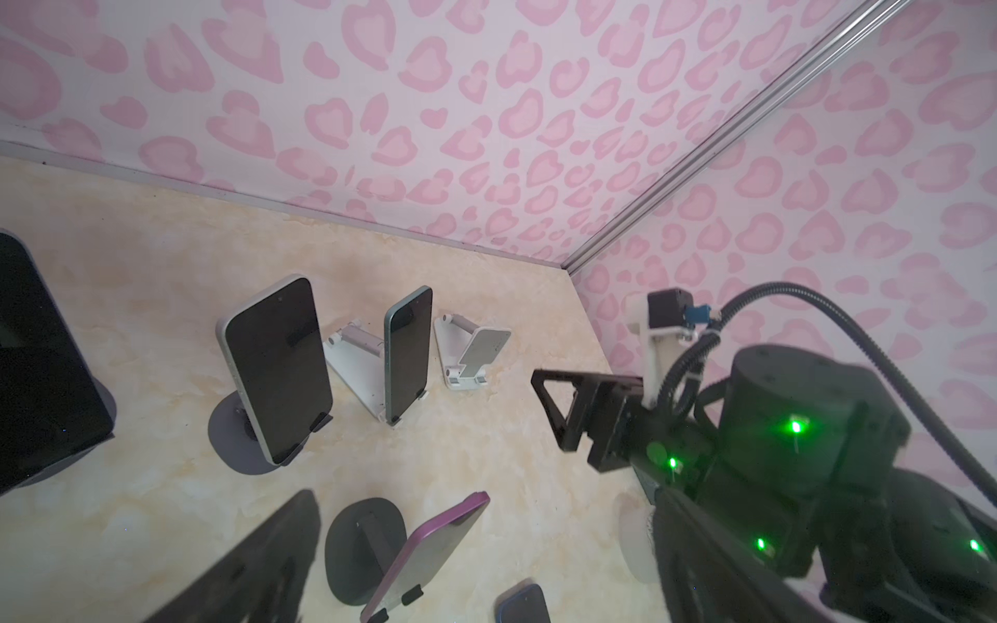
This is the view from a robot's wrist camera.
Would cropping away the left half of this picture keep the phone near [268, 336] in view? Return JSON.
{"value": "no"}
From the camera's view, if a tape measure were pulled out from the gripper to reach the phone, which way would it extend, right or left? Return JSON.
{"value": "left"}
